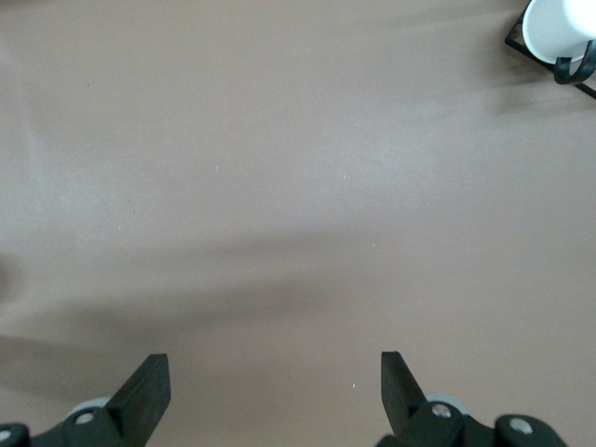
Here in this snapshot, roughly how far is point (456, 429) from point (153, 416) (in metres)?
0.105

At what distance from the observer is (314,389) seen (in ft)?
1.854

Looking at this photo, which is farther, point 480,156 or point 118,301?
point 118,301

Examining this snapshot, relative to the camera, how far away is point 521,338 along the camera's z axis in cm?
52.9

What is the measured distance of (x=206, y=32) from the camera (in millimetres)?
531

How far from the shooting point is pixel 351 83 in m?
0.519

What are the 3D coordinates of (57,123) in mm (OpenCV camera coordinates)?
(-385, -161, 565)

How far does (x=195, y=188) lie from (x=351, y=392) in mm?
399

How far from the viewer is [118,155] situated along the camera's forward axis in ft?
1.838

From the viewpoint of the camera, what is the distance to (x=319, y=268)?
1.795ft

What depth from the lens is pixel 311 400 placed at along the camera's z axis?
1.860 ft

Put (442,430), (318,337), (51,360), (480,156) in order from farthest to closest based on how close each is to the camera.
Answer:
(51,360) > (318,337) > (480,156) > (442,430)

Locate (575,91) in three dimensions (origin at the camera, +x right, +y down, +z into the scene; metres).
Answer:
(0.380, -0.184, 0.492)

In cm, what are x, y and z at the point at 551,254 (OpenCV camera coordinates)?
(36.2, 4.3, 51.4)

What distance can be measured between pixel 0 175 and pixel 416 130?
25.98 inches

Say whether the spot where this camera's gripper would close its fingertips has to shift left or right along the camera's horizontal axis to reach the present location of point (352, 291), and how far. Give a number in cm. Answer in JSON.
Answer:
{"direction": "right", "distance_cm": 9.0}

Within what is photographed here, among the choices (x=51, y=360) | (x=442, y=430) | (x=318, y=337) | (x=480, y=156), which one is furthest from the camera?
(x=51, y=360)

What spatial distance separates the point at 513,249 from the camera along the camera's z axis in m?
0.519

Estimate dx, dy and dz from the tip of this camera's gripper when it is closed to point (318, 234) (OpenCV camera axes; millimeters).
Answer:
(39, -46, 379)

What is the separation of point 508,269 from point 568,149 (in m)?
0.187

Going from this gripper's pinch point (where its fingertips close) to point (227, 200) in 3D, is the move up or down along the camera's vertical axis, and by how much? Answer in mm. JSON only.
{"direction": "up", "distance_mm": 97}

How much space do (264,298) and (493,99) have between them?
442mm

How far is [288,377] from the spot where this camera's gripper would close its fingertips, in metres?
0.442

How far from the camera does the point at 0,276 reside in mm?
595

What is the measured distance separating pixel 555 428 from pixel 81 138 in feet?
2.796

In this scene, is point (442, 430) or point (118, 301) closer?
point (442, 430)

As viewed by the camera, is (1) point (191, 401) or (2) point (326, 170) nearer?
(2) point (326, 170)
